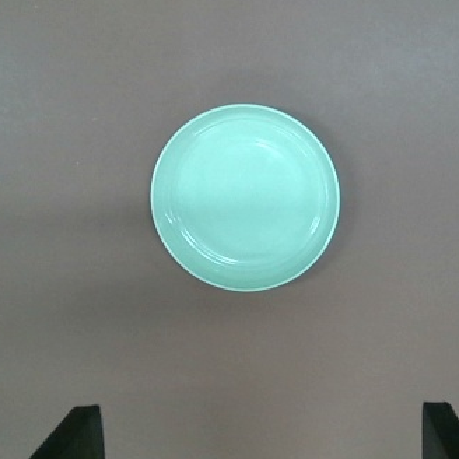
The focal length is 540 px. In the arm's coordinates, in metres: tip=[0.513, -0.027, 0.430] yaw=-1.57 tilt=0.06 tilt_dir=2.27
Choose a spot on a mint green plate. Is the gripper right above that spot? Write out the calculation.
Mint green plate: at (244, 178)
Where the gripper would land: (304, 209)
Offset right in the picture ≈ -0.064 m
Offset up in the picture ≈ 0.034 m
Picture right, in the arm's axes = (cos(yaw), sin(yaw)) = (cos(-1.57), sin(-1.57)) = (0.001, -1.000)
Picture up, in the arm's axes = (-sin(yaw), cos(yaw)) = (1.000, 0.001)
Move = offset right × picture right + offset up × picture up = -0.064 × (0.001, -1.000) + 0.034 × (1.000, 0.001) = (0.034, 0.064) m
New position = tip + move = (0.513, -0.027) + (0.034, 0.064) = (0.547, 0.037) m
Distance to move = √(0.034² + 0.064²) = 0.072 m
Lined up (within 0.02 m)? 0.072 ≥ 0.02, so no
